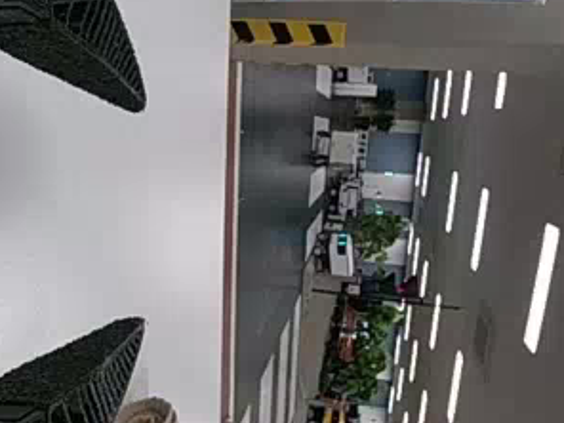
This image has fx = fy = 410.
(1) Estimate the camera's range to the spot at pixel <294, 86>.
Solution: roughly 483 cm
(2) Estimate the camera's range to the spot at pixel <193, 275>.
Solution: roughly 47 cm
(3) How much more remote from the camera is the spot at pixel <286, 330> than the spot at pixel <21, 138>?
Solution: roughly 544 cm
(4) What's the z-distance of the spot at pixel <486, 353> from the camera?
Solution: roughly 521 cm
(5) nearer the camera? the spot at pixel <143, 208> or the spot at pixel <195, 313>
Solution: the spot at pixel <143, 208>
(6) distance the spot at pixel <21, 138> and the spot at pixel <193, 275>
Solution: roughly 26 cm
